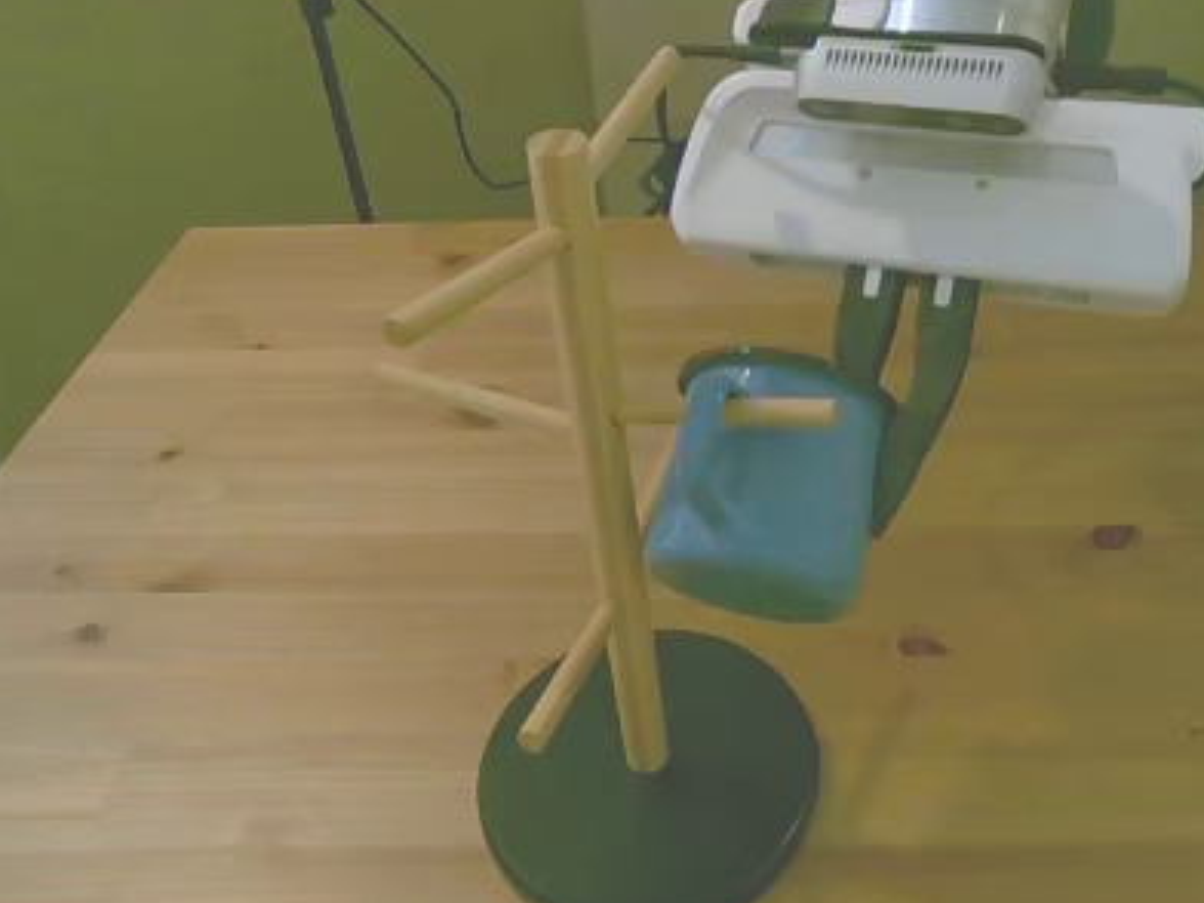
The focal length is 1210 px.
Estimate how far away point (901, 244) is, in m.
0.455
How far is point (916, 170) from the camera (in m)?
0.461
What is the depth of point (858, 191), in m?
0.465
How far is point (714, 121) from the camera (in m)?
0.486
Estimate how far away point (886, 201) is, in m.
0.461
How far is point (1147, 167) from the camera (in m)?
0.438
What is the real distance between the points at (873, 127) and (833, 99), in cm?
2.0
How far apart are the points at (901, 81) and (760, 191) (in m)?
0.069
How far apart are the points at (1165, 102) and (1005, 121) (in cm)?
5.8
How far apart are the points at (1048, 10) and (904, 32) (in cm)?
5.7
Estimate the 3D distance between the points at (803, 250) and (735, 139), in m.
0.053
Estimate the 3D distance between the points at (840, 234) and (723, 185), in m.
0.052
